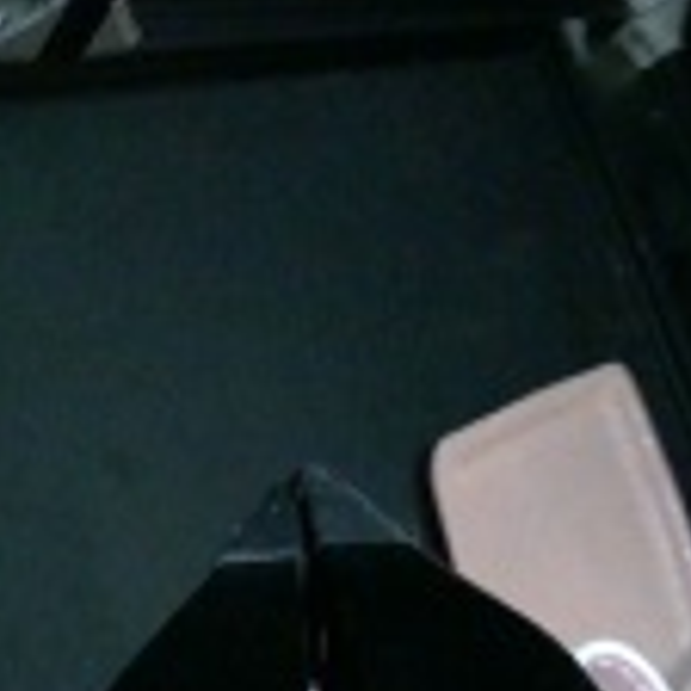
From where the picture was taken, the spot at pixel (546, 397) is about 52.0 cm away.
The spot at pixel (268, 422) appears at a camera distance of 38.8 cm.
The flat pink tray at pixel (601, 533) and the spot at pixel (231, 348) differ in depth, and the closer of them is the spot at pixel (231, 348).
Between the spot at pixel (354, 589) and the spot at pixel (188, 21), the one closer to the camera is the spot at pixel (354, 589).
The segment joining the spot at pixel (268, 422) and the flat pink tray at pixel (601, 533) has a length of 22.3 cm.
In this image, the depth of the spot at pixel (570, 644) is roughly 47.7 cm.
